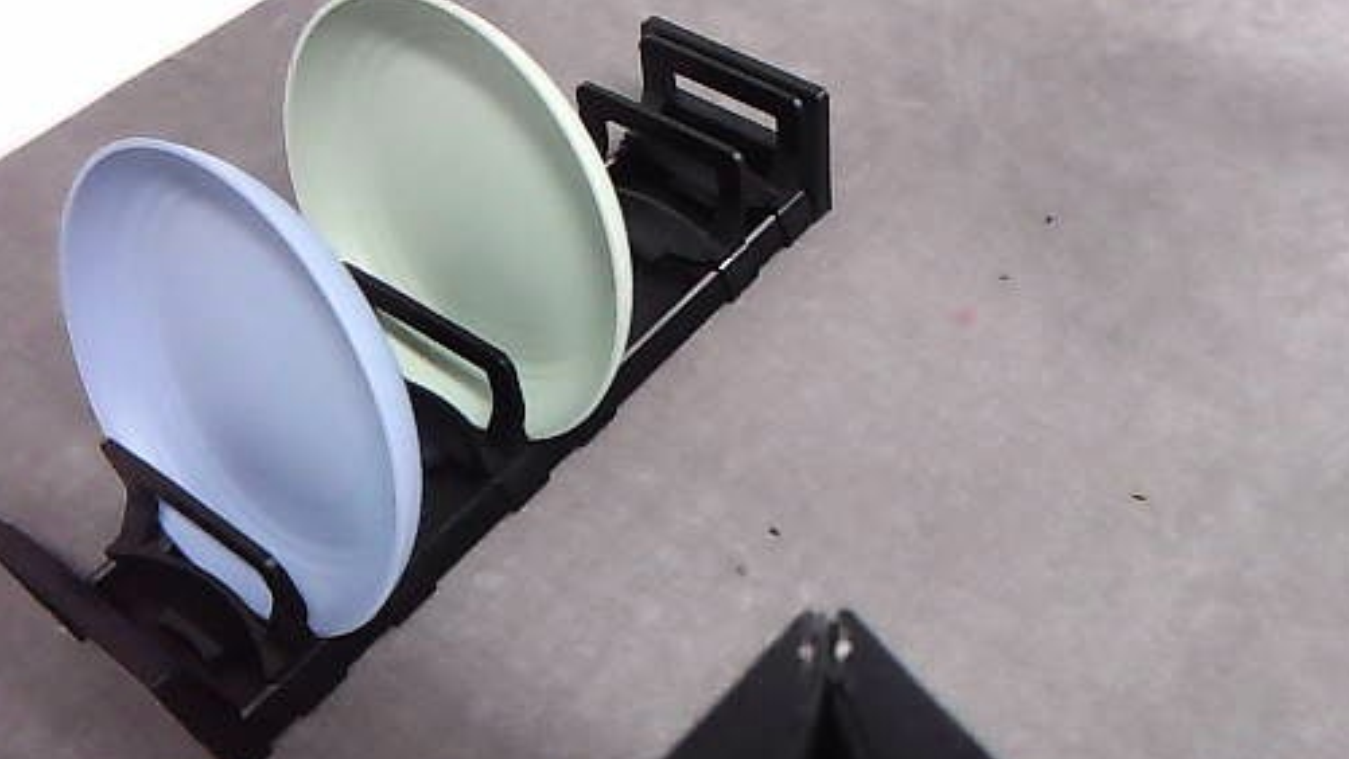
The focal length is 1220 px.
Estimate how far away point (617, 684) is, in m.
0.498
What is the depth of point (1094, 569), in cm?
52.7
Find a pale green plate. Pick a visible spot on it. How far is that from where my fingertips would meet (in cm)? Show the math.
Where the fingertips would meet: pixel (825, 652), depth ≈ 13.3 cm
Pale green plate: pixel (448, 173), depth ≈ 53.9 cm
Forward = object depth - fingertip depth = 53.9 - 13.3 = 40.6 cm
Right of the fingertips ≈ -16.6 cm
Down from the fingertips ≈ -12.9 cm
Distance = sqrt(forward^2 + right^2 + down^2) = sqrt(40.6^2 + (-16.6)^2 + (-12.9)^2) = 45.7 cm
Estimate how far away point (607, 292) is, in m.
0.506
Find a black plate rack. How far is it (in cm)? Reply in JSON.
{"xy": [717, 162], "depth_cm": 59.9}
